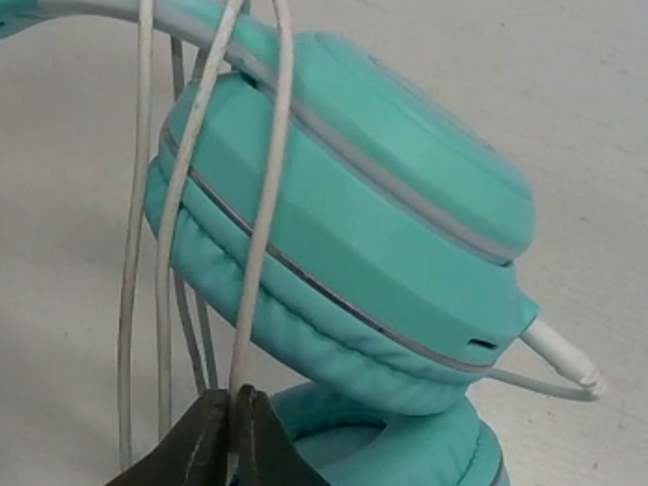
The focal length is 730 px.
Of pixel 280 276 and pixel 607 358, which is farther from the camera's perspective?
pixel 607 358

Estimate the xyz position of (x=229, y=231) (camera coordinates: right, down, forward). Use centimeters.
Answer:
(-1.8, -0.2, 13.7)

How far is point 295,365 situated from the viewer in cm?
14.3

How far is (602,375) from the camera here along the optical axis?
0.319 m

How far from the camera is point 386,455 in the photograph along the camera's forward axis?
15.3 centimetres

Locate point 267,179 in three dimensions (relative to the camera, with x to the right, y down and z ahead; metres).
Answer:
(-0.010, -0.011, 0.133)

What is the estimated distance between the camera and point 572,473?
1.004 ft

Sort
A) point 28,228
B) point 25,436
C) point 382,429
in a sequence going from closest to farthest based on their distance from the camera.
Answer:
point 382,429
point 25,436
point 28,228

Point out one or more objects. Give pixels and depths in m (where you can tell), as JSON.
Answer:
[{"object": "white cable", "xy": [274, 155]}, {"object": "ear cup", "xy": [375, 207], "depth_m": 0.135}]

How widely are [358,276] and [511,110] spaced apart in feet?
0.786

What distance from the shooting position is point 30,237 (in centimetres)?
31.7

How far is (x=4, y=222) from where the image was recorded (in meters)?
0.318

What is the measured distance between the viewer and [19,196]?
1.057ft

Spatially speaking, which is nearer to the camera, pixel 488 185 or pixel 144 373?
pixel 488 185

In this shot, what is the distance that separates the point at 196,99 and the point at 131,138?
0.675ft

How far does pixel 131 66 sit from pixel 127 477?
0.928 ft

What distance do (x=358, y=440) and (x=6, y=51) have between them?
27.3cm

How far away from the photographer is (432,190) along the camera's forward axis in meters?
0.136
